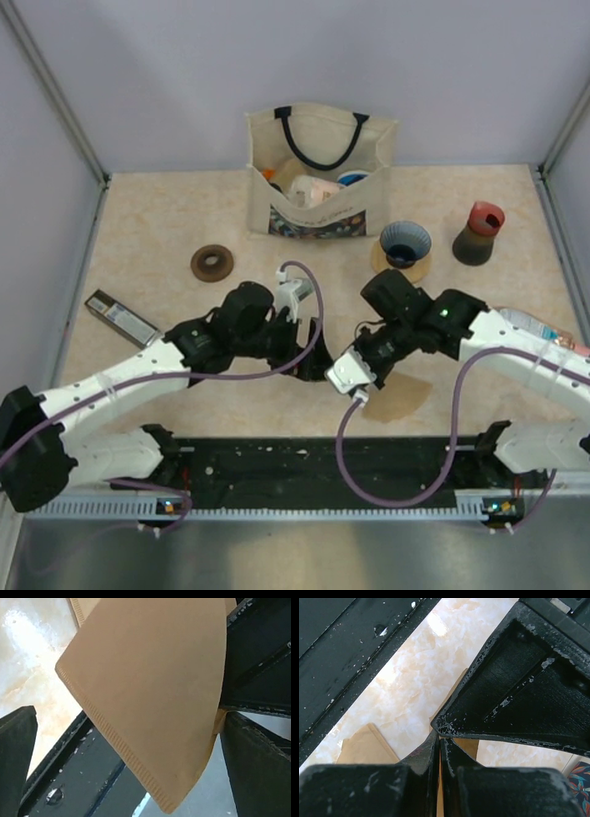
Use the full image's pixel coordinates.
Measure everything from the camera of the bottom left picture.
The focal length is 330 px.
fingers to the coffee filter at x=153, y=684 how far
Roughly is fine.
0.02 m
